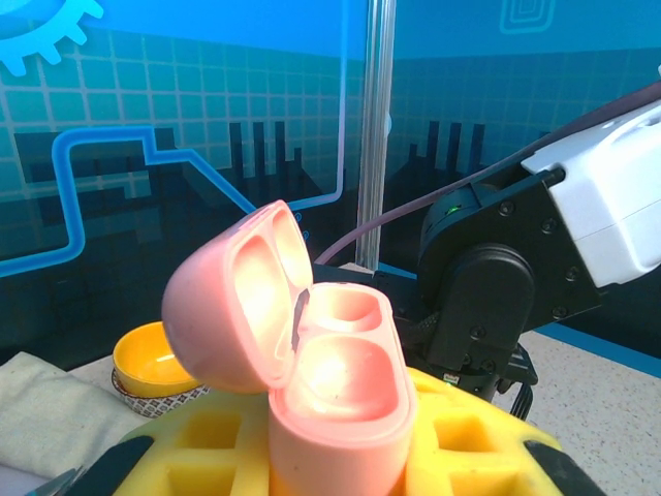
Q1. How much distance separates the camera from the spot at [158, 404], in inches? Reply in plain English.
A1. From the viewpoint of this photo, the spot at [158, 404] is 15.1 inches away.

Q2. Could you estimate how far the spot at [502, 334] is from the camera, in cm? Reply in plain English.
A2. The estimated depth of the spot at [502, 334] from the camera is 15.9 centimeters.

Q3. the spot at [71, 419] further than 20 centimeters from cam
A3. yes

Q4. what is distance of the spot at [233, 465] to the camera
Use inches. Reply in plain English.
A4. The camera is separated from the spot at [233, 465] by 2.3 inches.

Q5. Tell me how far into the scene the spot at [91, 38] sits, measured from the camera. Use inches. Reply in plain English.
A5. From where the picture was taken, the spot at [91, 38] is about 17.6 inches away.

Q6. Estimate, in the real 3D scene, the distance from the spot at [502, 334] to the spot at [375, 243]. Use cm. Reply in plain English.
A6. The vector from the spot at [502, 334] to the spot at [375, 243] has a length of 72.0 centimeters.

